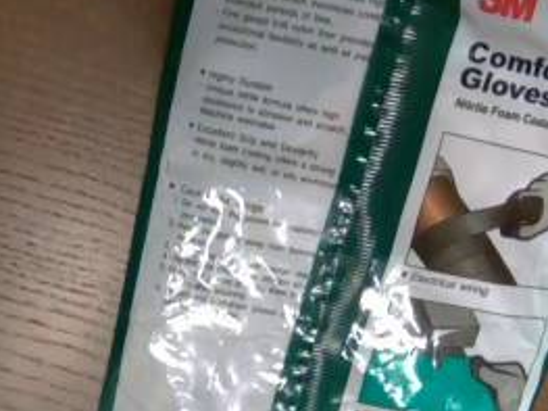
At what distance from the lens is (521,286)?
0.679 feet

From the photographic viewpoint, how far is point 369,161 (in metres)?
0.193

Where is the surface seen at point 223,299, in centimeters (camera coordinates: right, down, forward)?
(-1.6, 2.8, 20.2)

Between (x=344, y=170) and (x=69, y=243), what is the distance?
0.289 feet

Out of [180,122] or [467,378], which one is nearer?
[180,122]

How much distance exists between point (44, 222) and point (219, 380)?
74 millimetres

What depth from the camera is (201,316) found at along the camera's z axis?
0.203 metres

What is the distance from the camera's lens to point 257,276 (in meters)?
0.200

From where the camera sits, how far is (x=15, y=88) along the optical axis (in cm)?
19.5

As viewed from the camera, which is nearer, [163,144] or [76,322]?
[163,144]

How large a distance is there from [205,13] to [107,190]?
0.201 feet

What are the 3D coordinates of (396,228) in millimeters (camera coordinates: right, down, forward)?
(34, 7, 197)

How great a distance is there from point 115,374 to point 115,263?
0.116 feet

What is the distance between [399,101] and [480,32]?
2.7 centimetres

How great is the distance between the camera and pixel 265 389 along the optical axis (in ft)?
0.684

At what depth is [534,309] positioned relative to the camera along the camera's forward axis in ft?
0.688

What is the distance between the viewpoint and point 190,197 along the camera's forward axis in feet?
0.641

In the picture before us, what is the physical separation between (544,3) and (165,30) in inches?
4.04

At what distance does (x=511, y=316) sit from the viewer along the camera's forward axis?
0.209 metres

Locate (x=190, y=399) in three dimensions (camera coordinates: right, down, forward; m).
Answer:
(-0.027, 0.061, 0.210)
